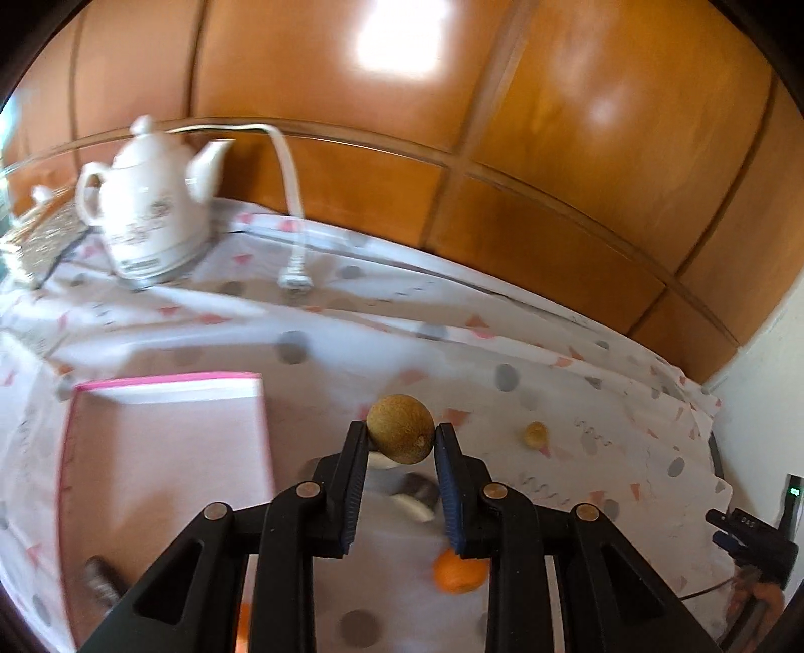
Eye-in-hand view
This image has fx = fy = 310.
Pushing the white teapot at pixel x=155, y=196 from its left side in the image, would it travel toward the middle or the edge of the photo?
the middle
In 'from the camera, the orange fruit at pixel x=456, y=574 is on the ___ of the white teapot at pixel x=155, y=196', which option is incorrect, left or right?
left
Suppose the lens is sharp at the distance of the round brown longan-like fruit at pixel x=400, y=425. Is the white teapot at pixel x=155, y=196 blurry from being in front of the focus or behind the focus?
behind the focus
Were the photo printed and hung upside down on a wall, which of the round brown longan-like fruit at pixel x=400, y=425 or the orange fruit at pixel x=456, y=574 would be seen nearer the floor?
the round brown longan-like fruit
Suppose the round brown longan-like fruit at pixel x=400, y=425 and the white teapot at pixel x=155, y=196 traded spots. Would the round brown longan-like fruit at pixel x=400, y=425 then be farther from the camera than the white teapot at pixel x=155, y=196?
yes
